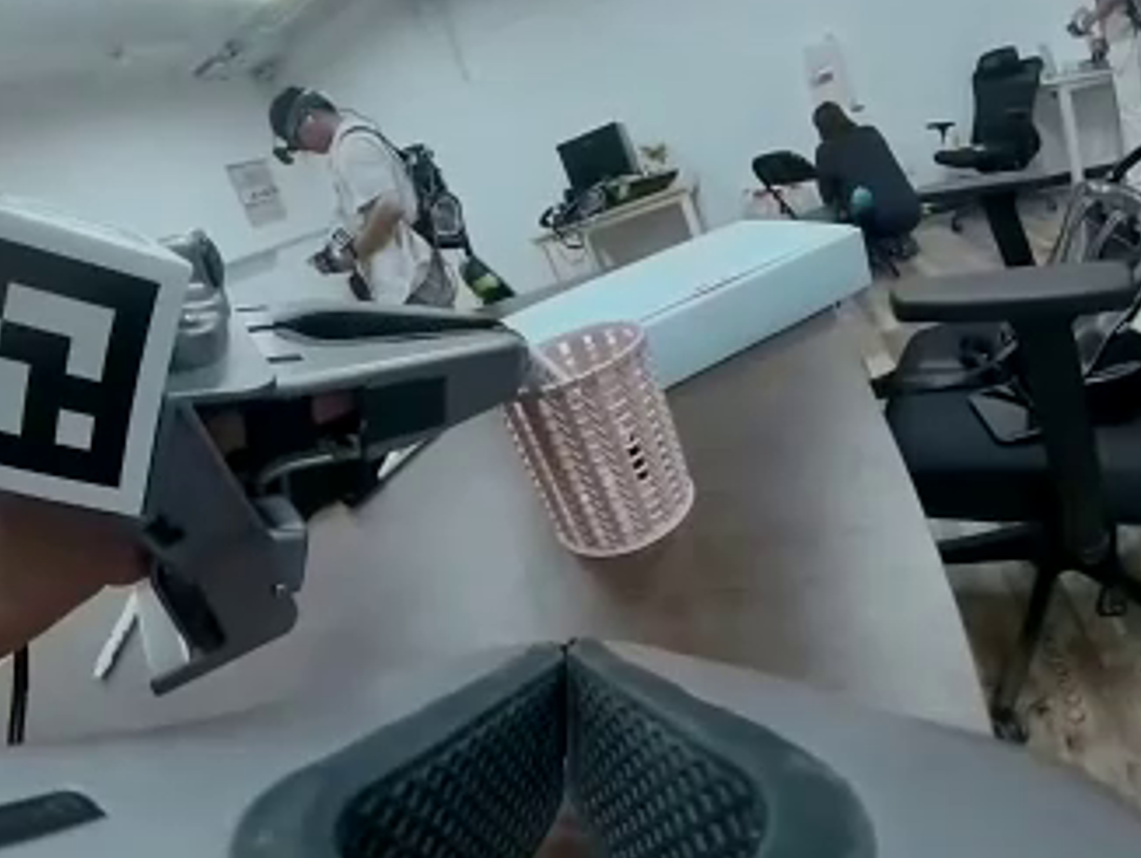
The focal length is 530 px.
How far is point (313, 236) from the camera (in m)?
4.507
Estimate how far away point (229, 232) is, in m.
3.706
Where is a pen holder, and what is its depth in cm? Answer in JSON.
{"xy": [593, 421], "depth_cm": 23.7}
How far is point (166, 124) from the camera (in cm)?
324.6
